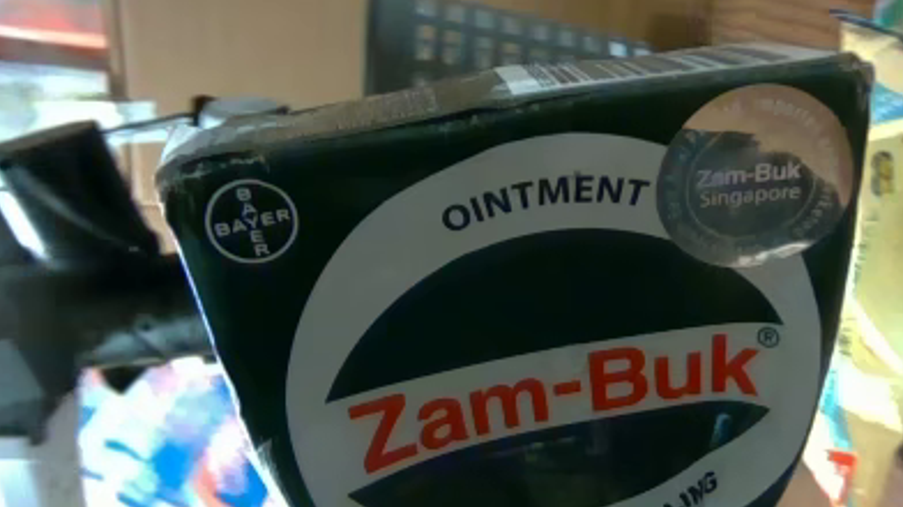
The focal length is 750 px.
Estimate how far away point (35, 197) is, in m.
0.354
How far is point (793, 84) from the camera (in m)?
0.061
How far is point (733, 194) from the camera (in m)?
0.064
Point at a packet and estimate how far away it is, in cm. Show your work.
Position in the image: (517, 252)
Edges: (241, 411), (847, 260)
Span in the image = √((847 − 241)² + (411 − 260)²) = 625 px
True span ≈ 5.6 cm
Distance = focal length × true span / span in the image = 750 × 5.6 / 625 = 6.7 cm
